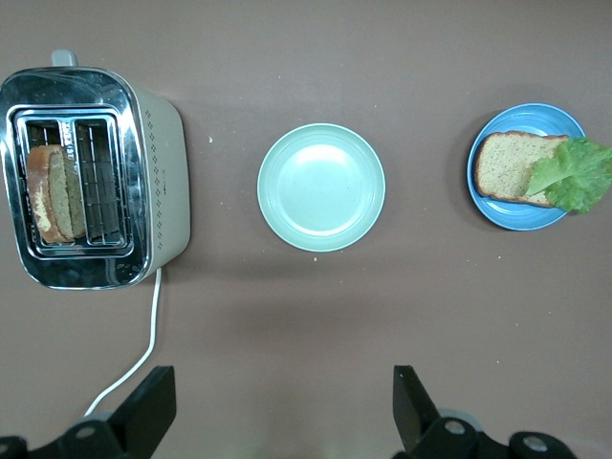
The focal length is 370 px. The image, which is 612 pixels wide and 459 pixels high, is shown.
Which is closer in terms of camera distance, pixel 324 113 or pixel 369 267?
pixel 324 113

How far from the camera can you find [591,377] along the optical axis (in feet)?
2.190

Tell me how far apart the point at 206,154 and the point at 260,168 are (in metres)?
0.094

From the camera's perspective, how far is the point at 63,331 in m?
0.624

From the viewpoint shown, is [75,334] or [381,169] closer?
[381,169]

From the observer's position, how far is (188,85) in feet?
1.853

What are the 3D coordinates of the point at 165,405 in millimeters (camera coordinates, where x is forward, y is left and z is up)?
(141, 55, -66)

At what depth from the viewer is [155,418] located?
13.1 centimetres

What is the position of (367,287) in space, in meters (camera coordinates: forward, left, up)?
(0.627, -0.099, -0.090)

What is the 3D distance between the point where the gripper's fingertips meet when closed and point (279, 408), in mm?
558

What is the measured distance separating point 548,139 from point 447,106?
6.55 inches

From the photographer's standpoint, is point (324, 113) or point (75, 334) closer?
point (324, 113)

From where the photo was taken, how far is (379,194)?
581mm

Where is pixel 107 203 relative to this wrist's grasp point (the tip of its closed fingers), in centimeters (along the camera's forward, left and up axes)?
(30.4, 24.6, 10.1)

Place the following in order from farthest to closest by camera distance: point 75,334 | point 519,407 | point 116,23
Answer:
point 519,407 → point 75,334 → point 116,23

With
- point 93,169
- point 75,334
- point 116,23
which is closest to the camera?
point 93,169

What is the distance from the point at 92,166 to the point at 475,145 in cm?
54.2

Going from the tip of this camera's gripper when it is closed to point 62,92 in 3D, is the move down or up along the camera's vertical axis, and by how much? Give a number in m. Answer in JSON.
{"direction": "up", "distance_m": 0.212}

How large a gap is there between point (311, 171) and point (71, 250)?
13.41 inches

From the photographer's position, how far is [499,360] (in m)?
0.657

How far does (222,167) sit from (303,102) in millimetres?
163

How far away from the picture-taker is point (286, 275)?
619mm

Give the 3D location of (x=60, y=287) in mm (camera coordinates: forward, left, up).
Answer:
(427, 289, -62)

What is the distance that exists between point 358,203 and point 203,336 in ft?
1.134

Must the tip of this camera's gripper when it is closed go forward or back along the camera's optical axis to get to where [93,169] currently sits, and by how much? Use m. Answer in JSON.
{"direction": "forward", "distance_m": 0.272}

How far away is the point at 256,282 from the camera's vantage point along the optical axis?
620 millimetres

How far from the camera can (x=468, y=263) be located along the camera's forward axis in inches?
24.63
